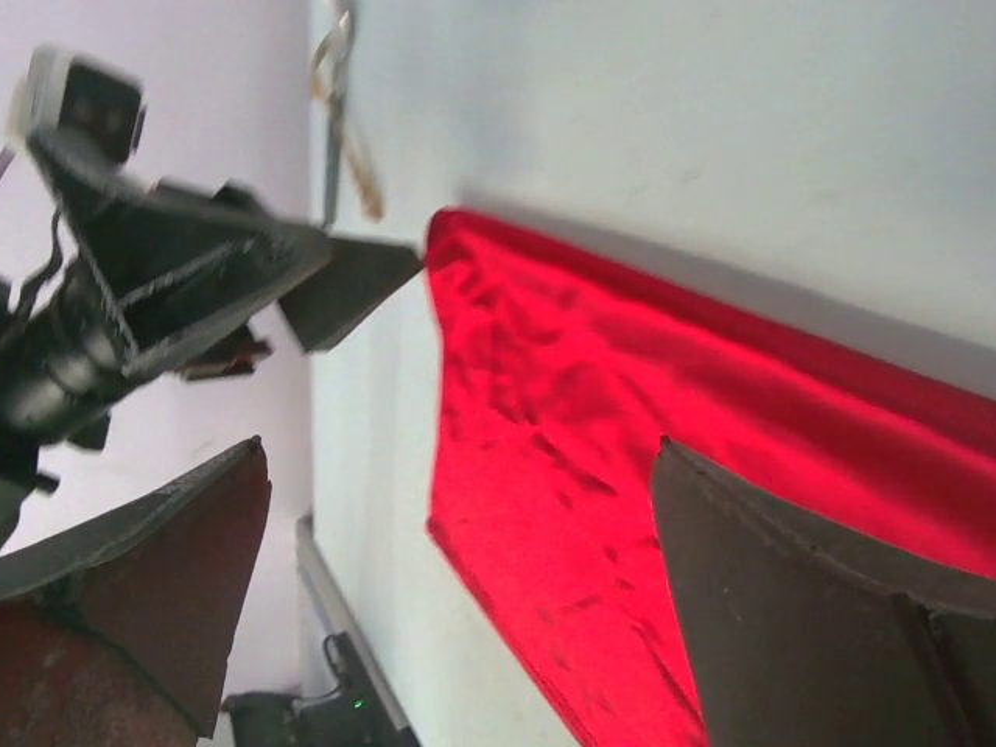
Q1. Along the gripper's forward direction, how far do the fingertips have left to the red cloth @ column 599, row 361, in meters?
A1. The red cloth @ column 599, row 361 is 0.104 m ahead.

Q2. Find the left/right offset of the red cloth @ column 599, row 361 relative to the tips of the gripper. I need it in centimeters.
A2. 5.9 cm to the right or so.

